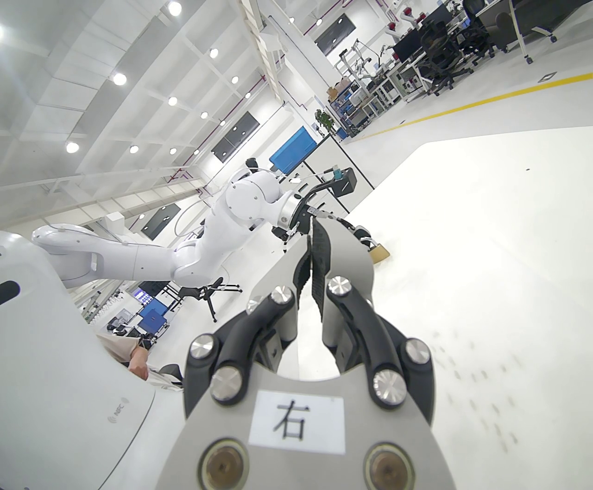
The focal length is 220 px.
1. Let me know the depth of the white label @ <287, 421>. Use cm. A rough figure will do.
5
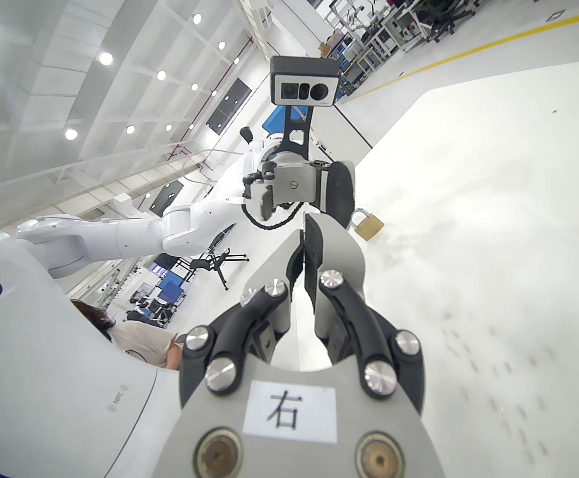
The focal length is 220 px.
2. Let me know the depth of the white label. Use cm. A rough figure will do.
5
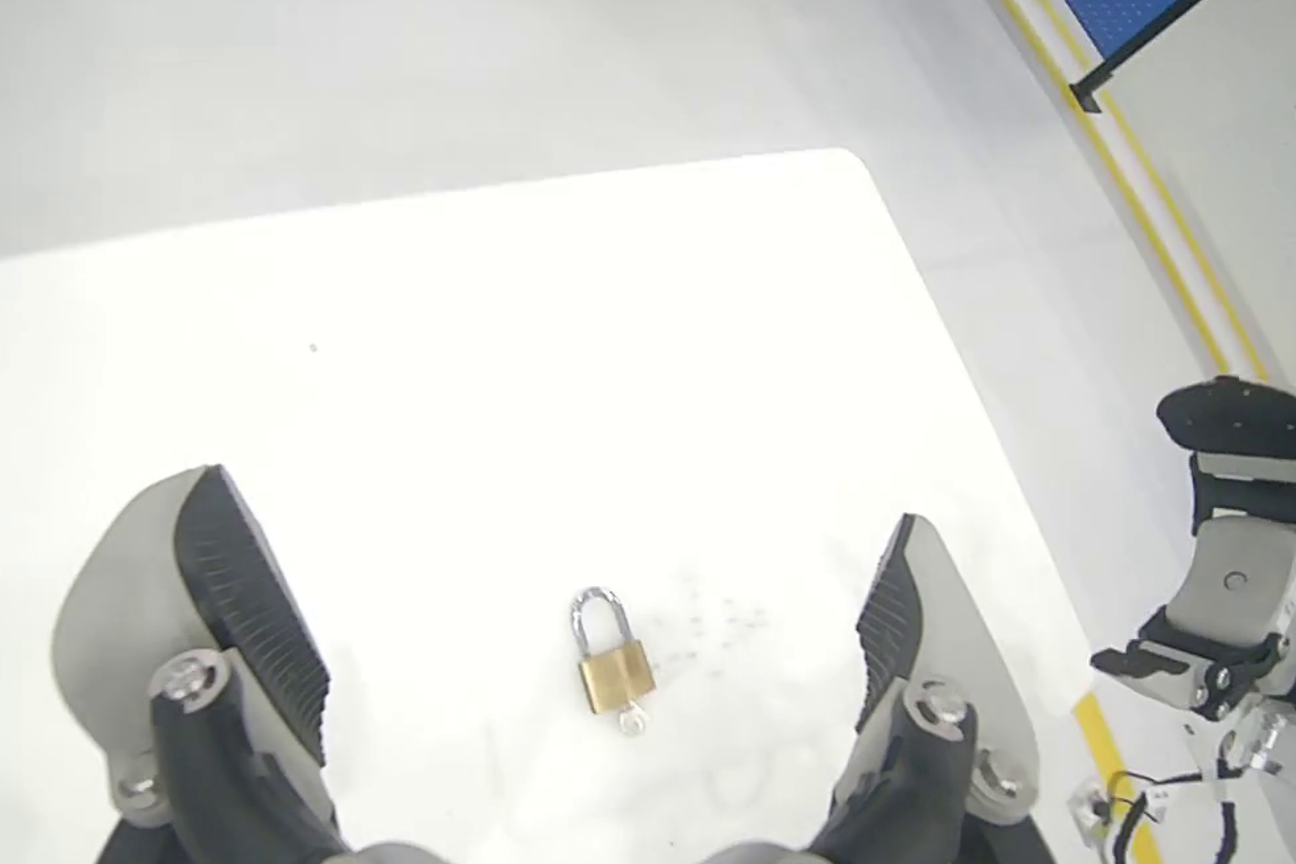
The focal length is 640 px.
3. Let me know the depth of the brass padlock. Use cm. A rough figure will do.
40
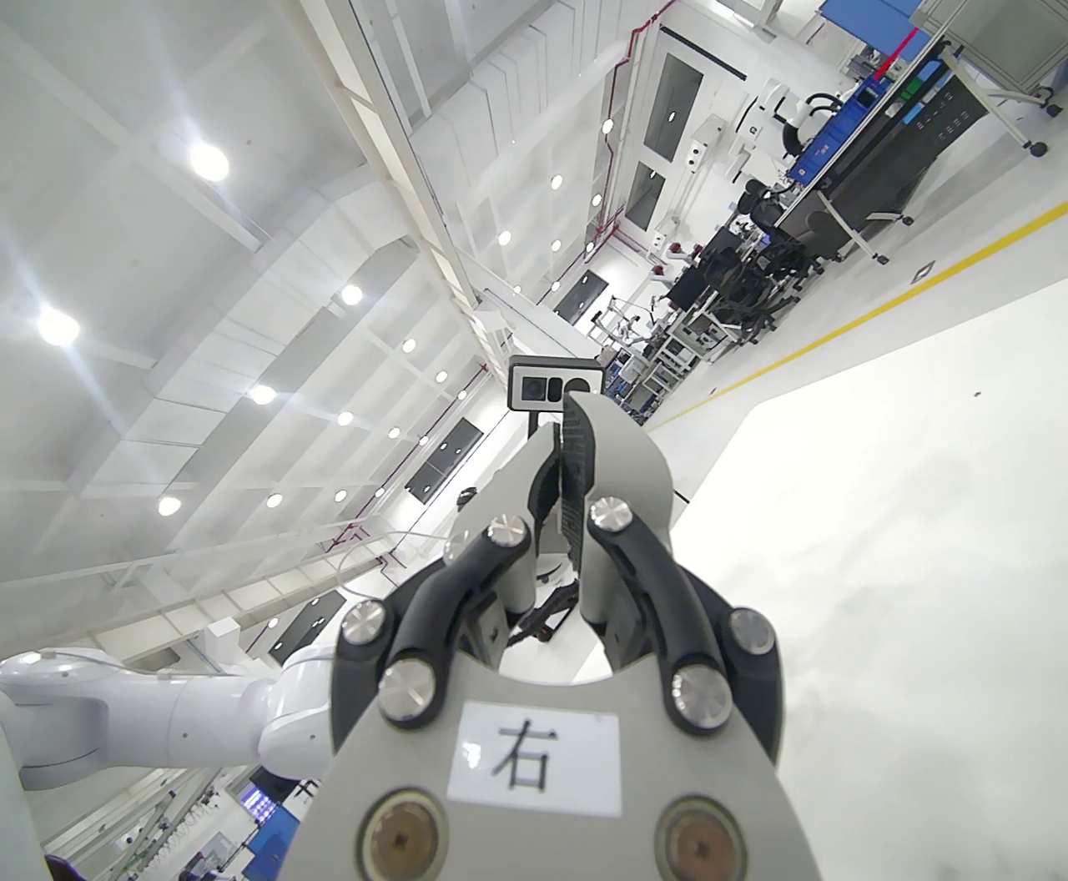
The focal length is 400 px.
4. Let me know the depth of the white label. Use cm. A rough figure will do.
5
